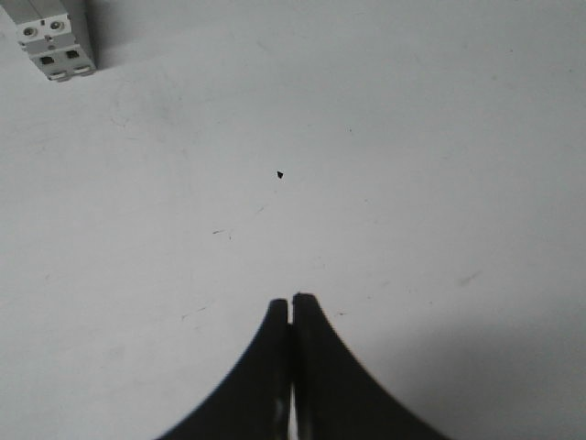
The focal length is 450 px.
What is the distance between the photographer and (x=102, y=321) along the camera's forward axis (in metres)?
0.28

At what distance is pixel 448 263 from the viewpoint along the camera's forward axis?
289mm

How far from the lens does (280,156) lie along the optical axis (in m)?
0.32

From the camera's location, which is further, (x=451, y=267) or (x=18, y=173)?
(x=18, y=173)

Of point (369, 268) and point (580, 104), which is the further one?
point (580, 104)

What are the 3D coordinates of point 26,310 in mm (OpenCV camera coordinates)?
(-163, 62, 280)

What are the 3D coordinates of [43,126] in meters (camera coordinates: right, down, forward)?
(-0.177, -0.059, 0.326)

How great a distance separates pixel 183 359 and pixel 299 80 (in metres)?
0.21

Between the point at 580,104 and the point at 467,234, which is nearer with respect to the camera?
the point at 467,234

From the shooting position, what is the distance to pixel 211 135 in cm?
32.4

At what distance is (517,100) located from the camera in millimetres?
334

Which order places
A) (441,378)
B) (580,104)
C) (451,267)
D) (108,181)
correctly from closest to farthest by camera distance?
(441,378), (451,267), (108,181), (580,104)

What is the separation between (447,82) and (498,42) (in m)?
0.06

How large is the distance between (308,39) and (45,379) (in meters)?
0.29

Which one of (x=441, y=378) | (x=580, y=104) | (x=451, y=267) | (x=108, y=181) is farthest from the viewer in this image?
(x=580, y=104)

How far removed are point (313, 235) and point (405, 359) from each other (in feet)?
0.31

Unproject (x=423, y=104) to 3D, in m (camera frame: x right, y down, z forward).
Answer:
(0.098, -0.077, 0.333)

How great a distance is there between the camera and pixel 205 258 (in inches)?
11.46

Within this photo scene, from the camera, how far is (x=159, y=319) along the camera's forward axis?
10.93 inches

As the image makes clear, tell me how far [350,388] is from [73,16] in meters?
0.34

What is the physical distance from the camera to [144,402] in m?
0.26

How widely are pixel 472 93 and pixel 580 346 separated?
0.18m

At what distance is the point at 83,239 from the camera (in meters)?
0.30
